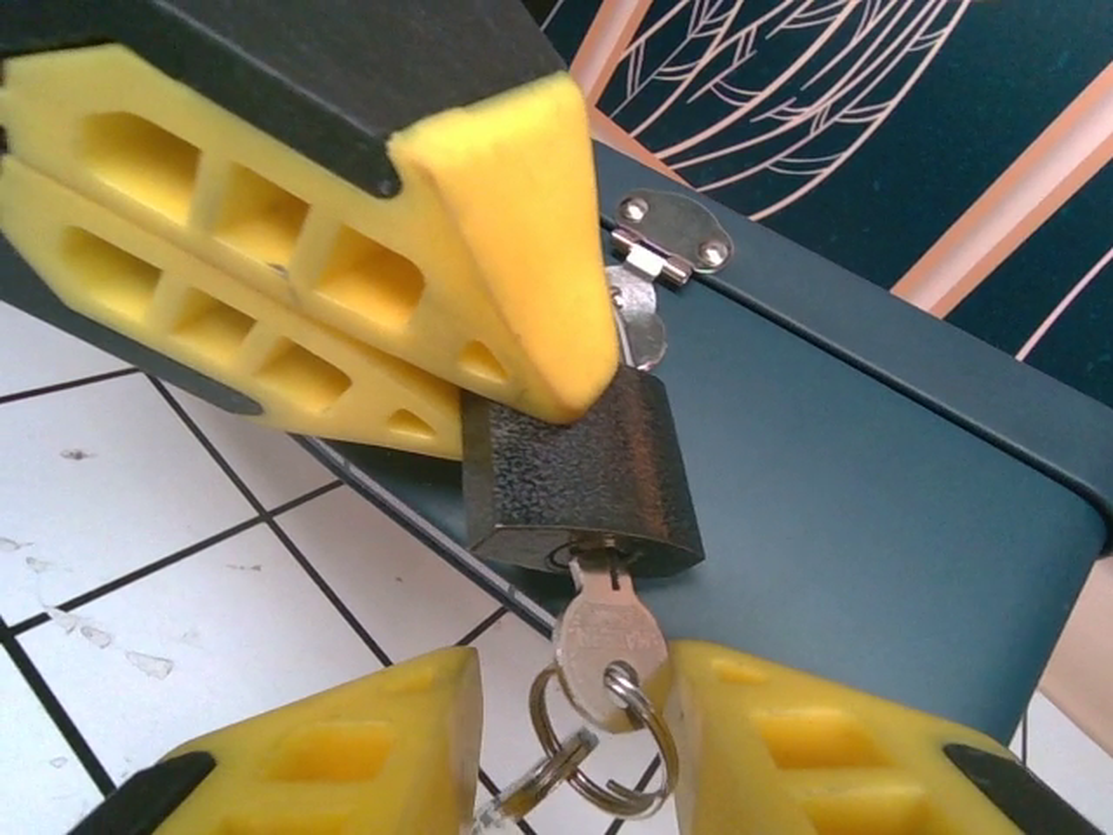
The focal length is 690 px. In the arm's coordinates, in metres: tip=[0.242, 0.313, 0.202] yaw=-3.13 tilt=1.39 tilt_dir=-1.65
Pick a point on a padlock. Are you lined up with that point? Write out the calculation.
Padlock: pixel (553, 494)
Spot straight below the gripper: (571, 678)
Offset right in the image ≈ -0.016 m
Offset up in the image ≈ 0.004 m
Image right, in the arm's axes = (cos(yaw), sin(yaw)) = (cos(-3.13), sin(-3.13)) = (-1.000, -0.012)
Image up, in the arm's axes = (-sin(yaw), cos(yaw)) = (0.012, -1.000)
Move = offset right · image right + offset up · image up = -0.016 · (-1.000, -0.012) + 0.004 · (0.012, -1.000) = (0.016, -0.004) m
New position = tip + move = (0.242, 0.313) + (0.016, -0.004) = (0.258, 0.309) m
Length of the move = √(0.016² + (-0.004)²) = 0.016 m
Lined up (within 0.02 m)? 0.016 < 0.02, so yes
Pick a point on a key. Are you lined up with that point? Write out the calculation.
Key: pixel (604, 627)
Spot straight below the gripper: (571, 678)
Offset right in the image ≈ -0.003 m
Offset up in the image ≈ -0.003 m
Image right, in the arm's axes = (cos(yaw), sin(yaw)) = (cos(-3.13), sin(-3.13)) = (-1.000, -0.012)
Image up, in the arm's axes = (-sin(yaw), cos(yaw)) = (0.012, -1.000)
Move = offset right · image right + offset up · image up = -0.003 · (-1.000, -0.012) + (-0.003) · (0.012, -1.000) = (0.003, 0.003) m
New position = tip + move = (0.242, 0.313) + (0.003, 0.003) = (0.245, 0.316) m
Length of the move = √(0.003² + 0.003²) = 0.004 m
Lined up (within 0.02 m)? 0.004 < 0.02, so yes
